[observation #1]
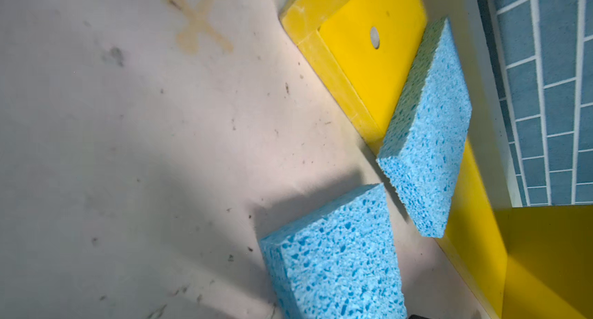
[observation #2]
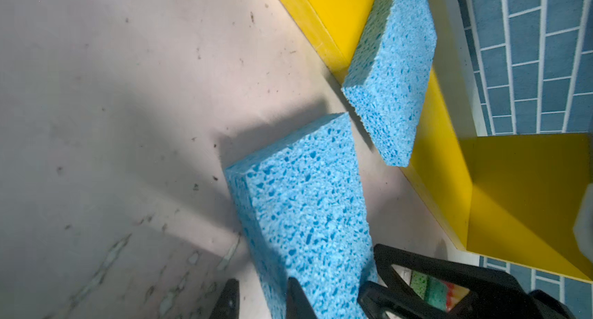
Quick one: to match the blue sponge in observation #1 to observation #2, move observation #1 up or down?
up
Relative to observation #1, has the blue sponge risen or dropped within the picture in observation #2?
risen
